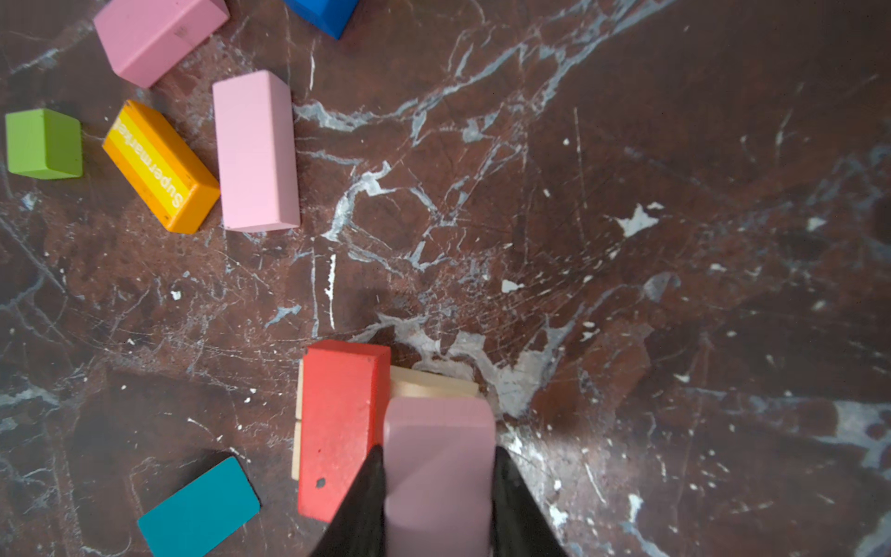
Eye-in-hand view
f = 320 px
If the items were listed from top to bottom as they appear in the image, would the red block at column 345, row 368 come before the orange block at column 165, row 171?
no
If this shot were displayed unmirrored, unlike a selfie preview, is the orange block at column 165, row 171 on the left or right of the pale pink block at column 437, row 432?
left
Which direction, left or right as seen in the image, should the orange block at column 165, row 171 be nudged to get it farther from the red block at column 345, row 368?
left
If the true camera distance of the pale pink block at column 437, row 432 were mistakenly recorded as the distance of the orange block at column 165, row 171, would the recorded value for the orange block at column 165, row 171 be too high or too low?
too low
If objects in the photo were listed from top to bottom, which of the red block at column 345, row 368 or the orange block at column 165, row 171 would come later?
the red block
